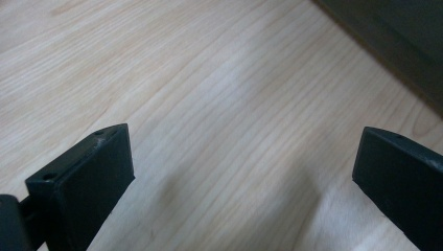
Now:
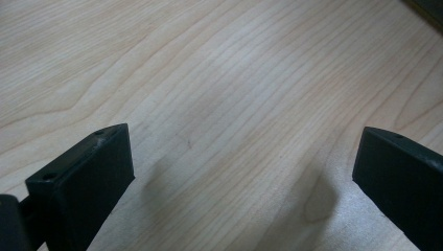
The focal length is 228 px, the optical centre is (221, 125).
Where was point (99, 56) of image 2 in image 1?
[59, 136]
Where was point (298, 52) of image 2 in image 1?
[264, 119]
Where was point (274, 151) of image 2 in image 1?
[240, 236]
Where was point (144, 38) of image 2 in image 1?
[106, 111]
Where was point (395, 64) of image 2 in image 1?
[363, 125]
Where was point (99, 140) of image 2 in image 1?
on the gripper
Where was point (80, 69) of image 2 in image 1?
[39, 152]
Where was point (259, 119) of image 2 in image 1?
[225, 200]
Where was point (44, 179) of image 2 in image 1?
on the gripper
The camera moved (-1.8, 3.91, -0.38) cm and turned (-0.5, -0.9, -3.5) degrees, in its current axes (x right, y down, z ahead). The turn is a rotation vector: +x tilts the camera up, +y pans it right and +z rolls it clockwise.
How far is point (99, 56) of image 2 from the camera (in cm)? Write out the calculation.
Same point in image 1: (59, 136)
Lens distortion: small
Without the rotation = (59, 136) rotated by (0.5, 0.9, 3.5) degrees = (64, 124)
Disparity in y = 124 - 56 = 68 px
Pixels from centre = 124 - 125 = -1 px
Depth = (focal length * move down - pixels from centre * move ahead) / disparity = (228 * 3.91 - (-1) * (-0.38)) / 68 = (891.48 - 0.38) / 68 = 891.1 / 68 = 13.1 cm
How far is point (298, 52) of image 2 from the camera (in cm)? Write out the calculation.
Same point in image 1: (264, 119)
Lens distortion: small
Without the rotation = (264, 119) rotated by (0.5, 0.9, 3.5) degrees = (268, 120)
Disparity in y = 120 - 52 = 68 px
Pixels from centre = 120 - 125 = -5 px
Depth = (focal length * move down - pixels from centre * move ahead) / disparity = (228 * 3.91 - (-5) * (-0.38)) / 68 = (891.48 - 1.9) / 68 = 889.58 / 68 = 13.1 cm
